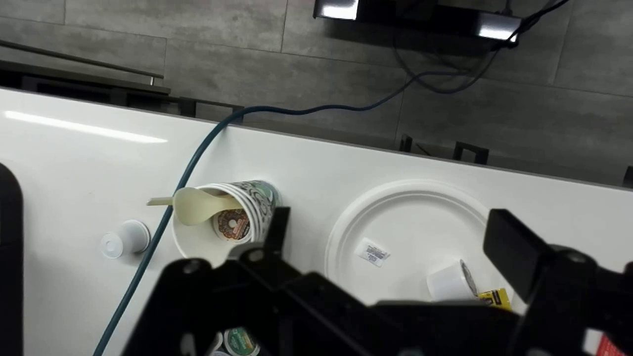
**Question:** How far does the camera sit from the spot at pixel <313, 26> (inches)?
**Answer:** It's 52.9 in away.

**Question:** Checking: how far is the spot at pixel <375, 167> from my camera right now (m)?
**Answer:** Around 0.454 m.

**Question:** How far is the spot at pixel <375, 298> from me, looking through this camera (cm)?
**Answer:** Maybe 47.9 cm.

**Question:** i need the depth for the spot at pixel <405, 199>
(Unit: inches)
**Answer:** It's about 17.7 in away.

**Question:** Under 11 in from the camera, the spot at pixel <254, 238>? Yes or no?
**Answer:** no

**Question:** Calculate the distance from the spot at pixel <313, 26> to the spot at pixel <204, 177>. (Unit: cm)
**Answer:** About 102.2 cm apart.

